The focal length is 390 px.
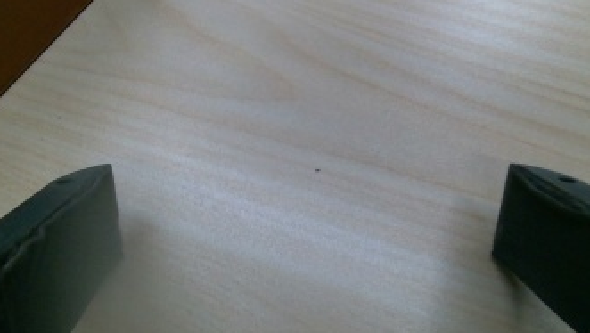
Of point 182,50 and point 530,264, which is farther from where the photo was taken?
point 182,50

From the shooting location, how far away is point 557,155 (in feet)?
0.376

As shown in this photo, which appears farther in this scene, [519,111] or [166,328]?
[519,111]

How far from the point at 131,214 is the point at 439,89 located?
3.86 inches

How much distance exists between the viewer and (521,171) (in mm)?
81

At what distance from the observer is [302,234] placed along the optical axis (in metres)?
0.101

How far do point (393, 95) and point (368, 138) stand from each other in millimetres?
18

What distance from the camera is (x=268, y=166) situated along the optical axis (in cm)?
10.9

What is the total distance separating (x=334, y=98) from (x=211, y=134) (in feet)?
0.128

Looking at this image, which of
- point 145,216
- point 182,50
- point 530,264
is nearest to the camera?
point 530,264

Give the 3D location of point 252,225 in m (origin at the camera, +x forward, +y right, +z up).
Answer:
(0.101, -0.011, -0.015)

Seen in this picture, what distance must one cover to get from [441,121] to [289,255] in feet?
0.198

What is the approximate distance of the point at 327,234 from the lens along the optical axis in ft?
0.333

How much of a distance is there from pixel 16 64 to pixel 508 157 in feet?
0.498

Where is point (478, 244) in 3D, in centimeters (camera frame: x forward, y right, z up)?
(10.2, 4.7, -2.0)

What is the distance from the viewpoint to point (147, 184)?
10.4 cm

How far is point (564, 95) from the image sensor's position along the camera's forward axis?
0.124m

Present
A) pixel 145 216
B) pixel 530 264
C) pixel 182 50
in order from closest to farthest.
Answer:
pixel 530 264 < pixel 145 216 < pixel 182 50

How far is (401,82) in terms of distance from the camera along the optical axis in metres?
0.123

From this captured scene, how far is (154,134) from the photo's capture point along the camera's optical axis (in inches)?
4.37

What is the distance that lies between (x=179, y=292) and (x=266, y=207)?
0.030 m

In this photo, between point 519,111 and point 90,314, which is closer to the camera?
point 90,314

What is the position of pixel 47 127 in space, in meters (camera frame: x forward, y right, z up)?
(0.110, -0.074, 0.012)
